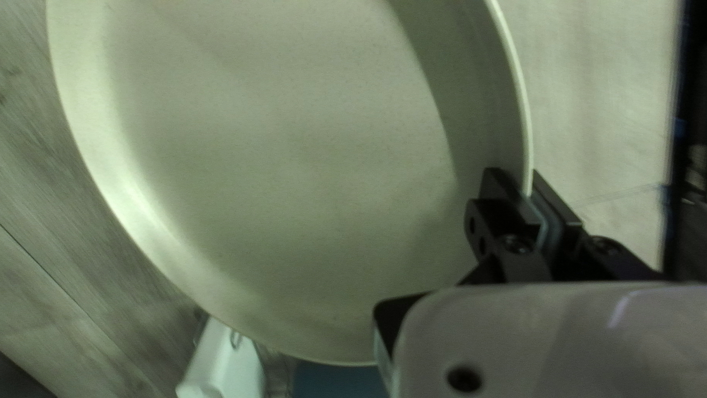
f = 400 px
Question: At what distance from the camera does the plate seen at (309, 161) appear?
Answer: 21.1cm

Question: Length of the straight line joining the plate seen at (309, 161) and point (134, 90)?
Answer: 10.1cm

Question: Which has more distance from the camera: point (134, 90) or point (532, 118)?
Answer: point (532, 118)

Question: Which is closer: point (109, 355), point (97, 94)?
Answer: point (97, 94)

